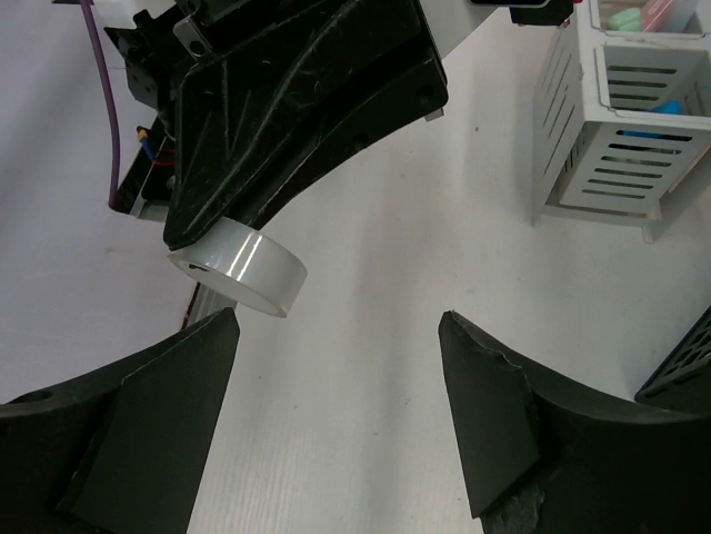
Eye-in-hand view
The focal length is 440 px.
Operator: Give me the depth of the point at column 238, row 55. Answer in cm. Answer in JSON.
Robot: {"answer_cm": 17.0}
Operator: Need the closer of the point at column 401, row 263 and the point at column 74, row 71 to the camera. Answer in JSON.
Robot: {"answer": "point at column 401, row 263"}
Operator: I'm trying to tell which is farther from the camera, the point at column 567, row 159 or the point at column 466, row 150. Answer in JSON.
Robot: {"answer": "point at column 466, row 150"}
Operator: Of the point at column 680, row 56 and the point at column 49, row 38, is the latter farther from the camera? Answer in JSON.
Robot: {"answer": true}
